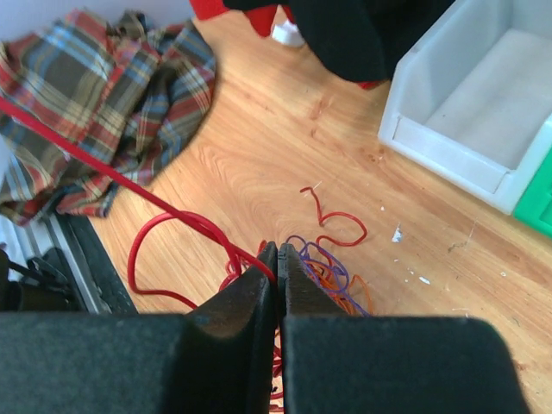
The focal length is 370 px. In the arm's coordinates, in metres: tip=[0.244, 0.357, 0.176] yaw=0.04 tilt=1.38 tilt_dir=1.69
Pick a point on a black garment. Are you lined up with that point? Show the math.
Black garment: at (361, 34)
Spot straight below the gripper: (371, 326)
Error right in the image ≈ 0.039 m (measured parallel to the ground, though from here the point appears left of the landing spot)
Error up in the image ≈ 0.144 m
Image right, in the arm's axes = (cos(yaw), sin(yaw)) = (cos(0.04), sin(0.04)) = (0.999, 0.040)
Image up, in the arm's axes = (-sin(yaw), cos(yaw)) = (-0.040, 0.999)
Move = error right × image right + error up × image up = 0.039 × (0.999, 0.040) + 0.144 × (-0.040, 0.999) = (0.033, 0.145) m
New position = tip + move = (0.244, 0.357) + (0.033, 0.145) = (0.277, 0.502) m
Distance to move = √(0.033² + 0.145²) = 0.149 m
Lined up (within 0.02 m)? 0.149 ≥ 0.02, so no
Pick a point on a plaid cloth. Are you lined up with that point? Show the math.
Plaid cloth: at (112, 82)
Spot straight below the gripper: (371, 326)
Error right in the image ≈ -0.246 m
Error up in the image ≈ 0.262 m
Image right, in the arm's axes = (cos(yaw), sin(yaw)) = (cos(0.04), sin(0.04)) = (0.999, 0.040)
Image up, in the arm's axes = (-sin(yaw), cos(yaw)) = (-0.040, 0.999)
Move = error right × image right + error up × image up = -0.246 × (0.999, 0.040) + 0.262 × (-0.040, 0.999) = (-0.256, 0.252) m
New position = tip + move = (0.244, 0.357) + (-0.256, 0.252) = (-0.012, 0.609) m
Distance to move = √((-0.256)² + 0.252²) = 0.359 m
Lined up (within 0.02 m)? 0.359 ≥ 0.02, so no
